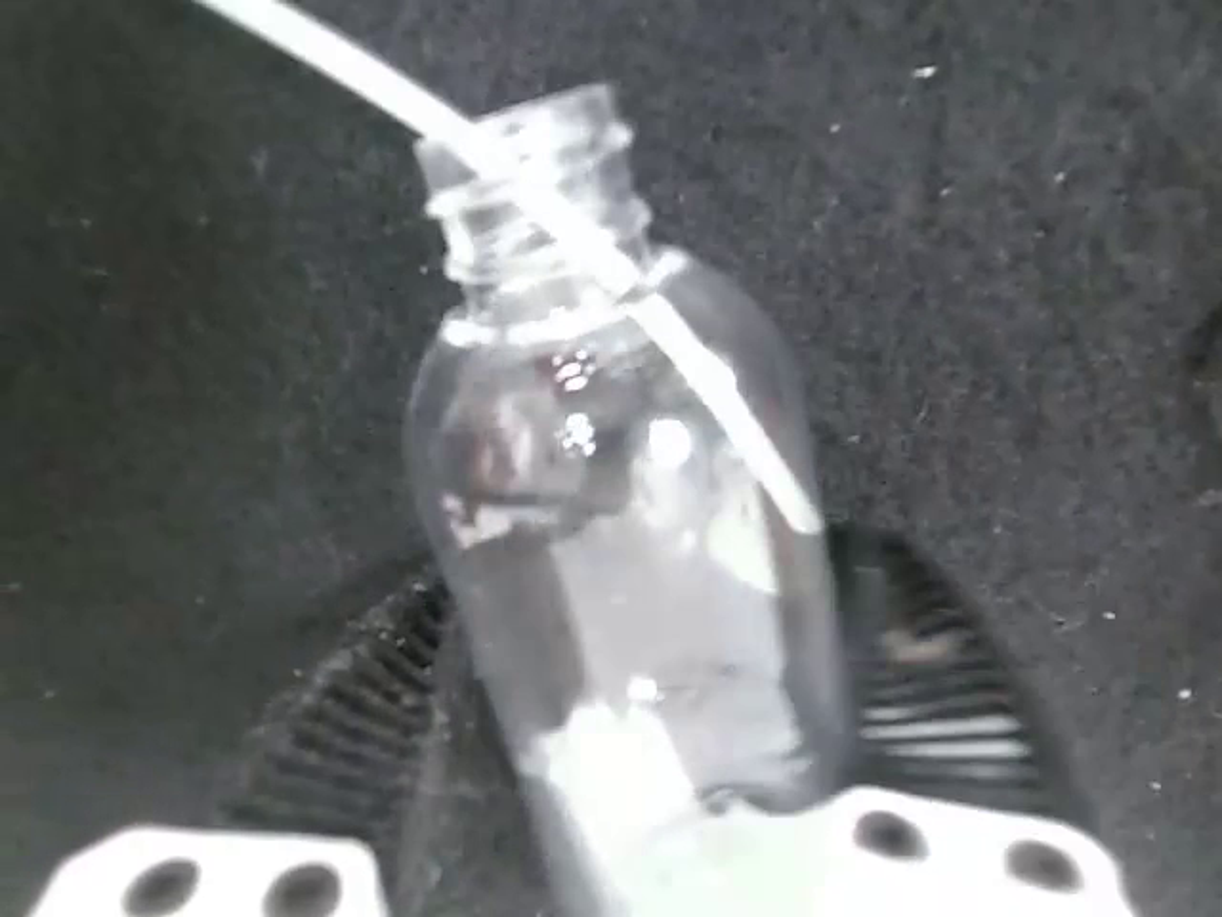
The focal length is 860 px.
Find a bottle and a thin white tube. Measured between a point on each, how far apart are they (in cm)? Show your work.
Bottle: at (646, 612), depth ≈ 11.3 cm
Thin white tube: at (308, 39), depth ≈ 9.5 cm
Offset in the image plane ≈ 7.6 cm
Depth offset = 11.3 − 9.5 = 1.8 cm
Distance = √(offset in the image plane² + depth offset²) = √(7.6² + 1.8²) = 7.8 cm
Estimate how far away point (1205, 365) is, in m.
0.118
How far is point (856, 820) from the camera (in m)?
0.077
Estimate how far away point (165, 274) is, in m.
0.104
